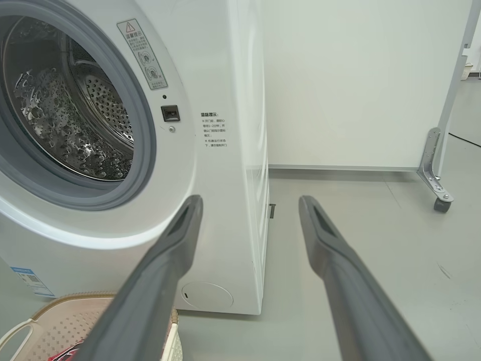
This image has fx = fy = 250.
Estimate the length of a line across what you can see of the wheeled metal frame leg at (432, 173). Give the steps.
Actual size ≈ 24.2 cm
Opposite edges: (426, 140), (440, 211)
Apparent size = √((440 - 426)² + (211 - 140)²) = 72 px
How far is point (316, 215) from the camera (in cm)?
9.1
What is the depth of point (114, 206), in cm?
41.7
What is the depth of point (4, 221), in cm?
44.9
